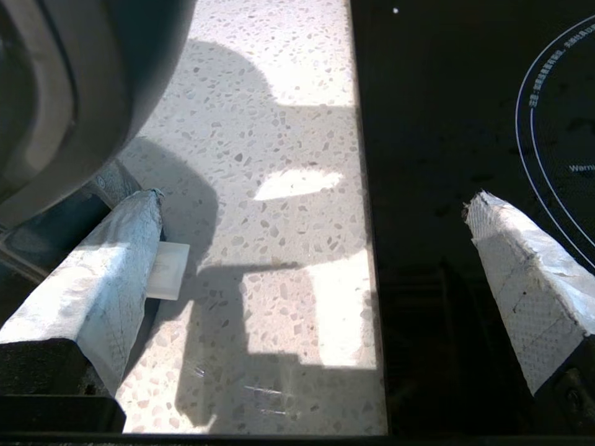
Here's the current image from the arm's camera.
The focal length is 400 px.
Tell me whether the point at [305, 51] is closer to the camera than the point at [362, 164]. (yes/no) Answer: No
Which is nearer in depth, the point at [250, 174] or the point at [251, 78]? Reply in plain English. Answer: The point at [250, 174] is closer.
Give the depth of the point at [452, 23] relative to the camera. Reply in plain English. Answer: Approximately 21.2 centimeters.
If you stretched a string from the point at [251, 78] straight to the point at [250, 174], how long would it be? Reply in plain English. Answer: Somewhere around 6.5 centimeters.
